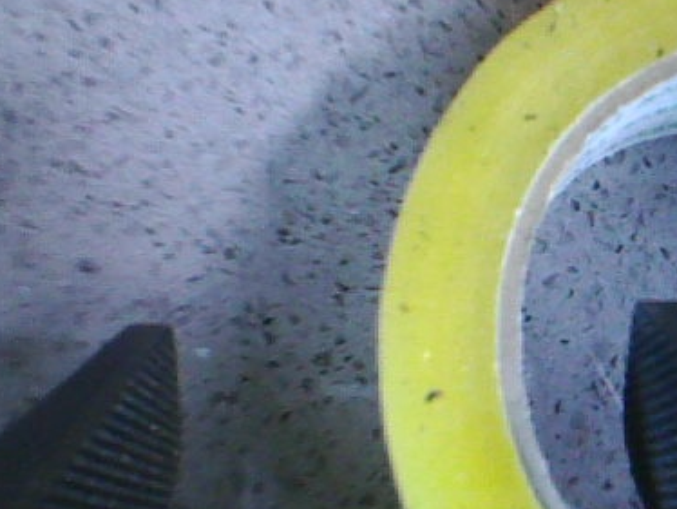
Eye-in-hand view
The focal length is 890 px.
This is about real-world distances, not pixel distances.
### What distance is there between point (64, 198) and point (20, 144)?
The 3D distance between point (64, 198) and point (20, 144) comes to 1.3 centimeters.

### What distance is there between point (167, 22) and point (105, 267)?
The 3D distance between point (167, 22) and point (105, 267) comes to 4.6 centimeters.

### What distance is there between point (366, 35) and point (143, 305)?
The 3D distance between point (366, 35) and point (143, 305) comes to 6.1 centimeters.

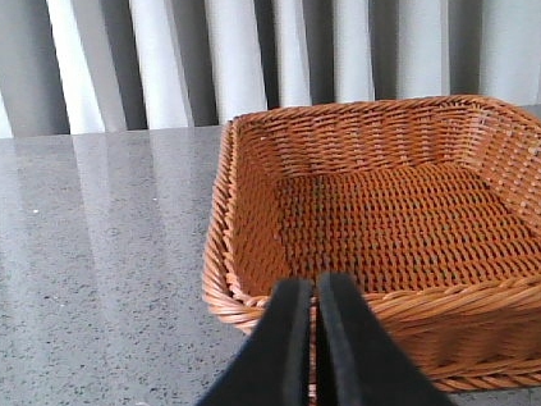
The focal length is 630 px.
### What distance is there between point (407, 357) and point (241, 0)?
The 3D distance between point (407, 357) and point (241, 0) comes to 68.0 centimeters.

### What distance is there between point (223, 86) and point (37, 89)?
The 3D distance between point (223, 86) and point (37, 89) comes to 21.9 centimeters.

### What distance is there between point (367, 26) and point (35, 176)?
The 3D distance between point (367, 26) and point (35, 176) comes to 39.3 centimeters.

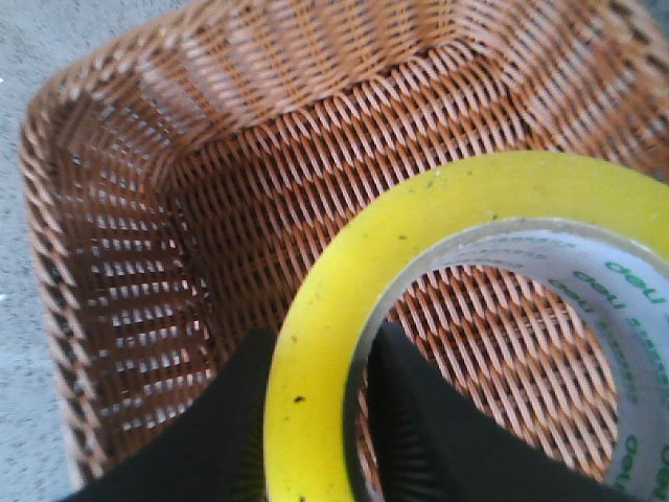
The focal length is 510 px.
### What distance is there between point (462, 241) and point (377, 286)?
The 3D distance between point (462, 241) and point (377, 286) comes to 1.9 centimeters.

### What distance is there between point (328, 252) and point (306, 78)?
The 3D distance between point (328, 252) and point (306, 78) comes to 16.6 centimeters.

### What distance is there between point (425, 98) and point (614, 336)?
The 3D distance between point (425, 98) and point (614, 336) comes to 15.0 centimeters.

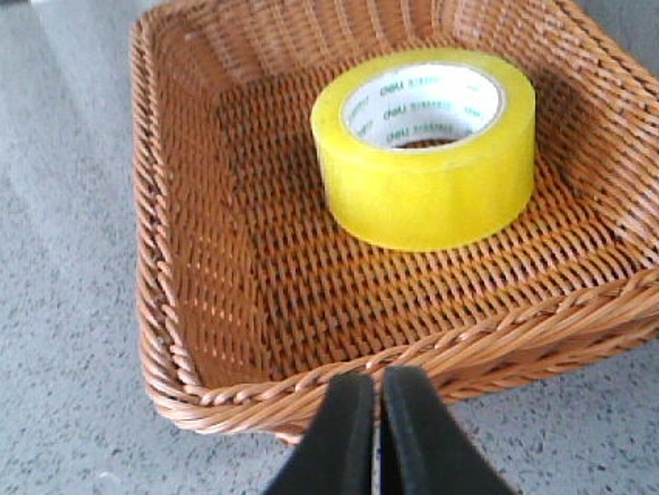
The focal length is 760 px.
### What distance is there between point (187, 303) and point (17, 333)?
The 3D distance between point (187, 303) and point (17, 333) comes to 12.5 centimeters.

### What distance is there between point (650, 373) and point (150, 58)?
The 3D distance between point (650, 373) and point (150, 58) comes to 30.6 centimeters.

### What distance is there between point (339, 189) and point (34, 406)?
The 3D distance between point (339, 189) and point (34, 406) comes to 16.4 centimeters.

